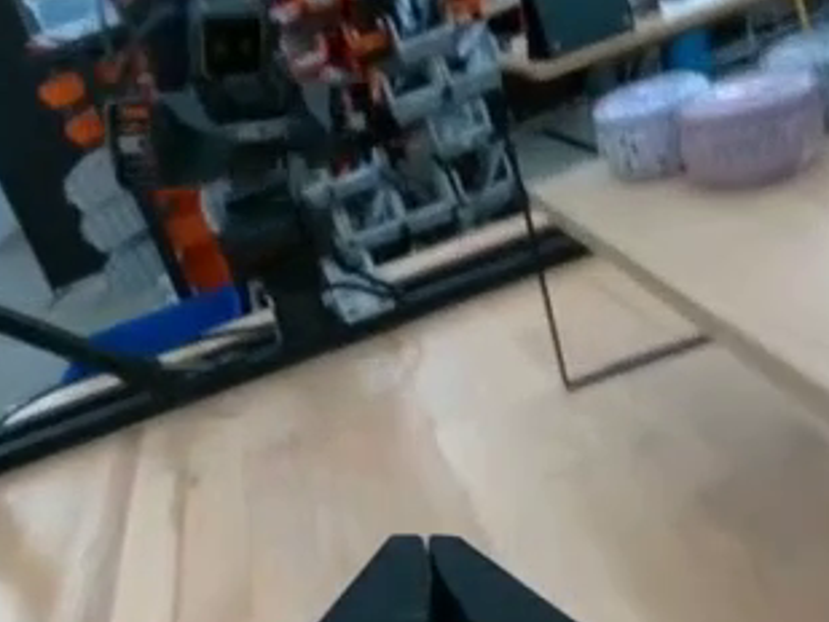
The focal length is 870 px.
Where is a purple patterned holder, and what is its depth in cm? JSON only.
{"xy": [755, 119], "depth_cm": 39.6}
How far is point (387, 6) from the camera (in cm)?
235.4
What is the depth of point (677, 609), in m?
0.396
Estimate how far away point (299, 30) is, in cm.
239.3
